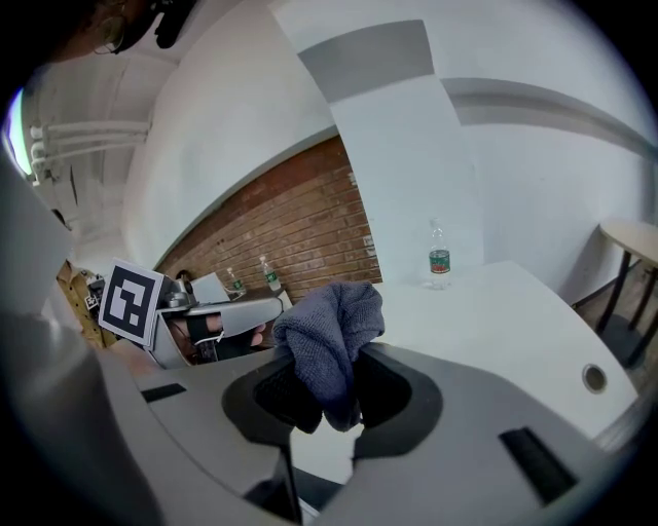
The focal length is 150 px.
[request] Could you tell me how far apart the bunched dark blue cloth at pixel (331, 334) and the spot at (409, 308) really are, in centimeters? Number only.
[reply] 40.8
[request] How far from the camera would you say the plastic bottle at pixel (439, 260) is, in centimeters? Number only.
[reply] 39.6
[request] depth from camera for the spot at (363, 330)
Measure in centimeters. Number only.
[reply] 9.6
